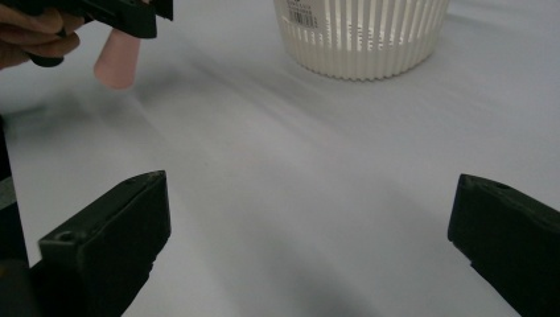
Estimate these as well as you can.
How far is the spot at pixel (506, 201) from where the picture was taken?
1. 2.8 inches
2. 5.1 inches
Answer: 1
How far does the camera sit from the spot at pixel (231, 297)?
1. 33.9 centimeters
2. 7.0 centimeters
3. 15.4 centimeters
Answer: 3
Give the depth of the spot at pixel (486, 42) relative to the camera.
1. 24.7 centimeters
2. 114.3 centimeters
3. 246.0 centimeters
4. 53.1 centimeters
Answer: 1
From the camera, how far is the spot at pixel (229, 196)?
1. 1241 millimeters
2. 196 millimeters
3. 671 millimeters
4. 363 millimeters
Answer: 2
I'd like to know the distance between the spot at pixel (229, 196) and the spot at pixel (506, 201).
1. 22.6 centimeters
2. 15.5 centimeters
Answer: 2
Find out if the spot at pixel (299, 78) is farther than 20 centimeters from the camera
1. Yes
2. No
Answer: 1
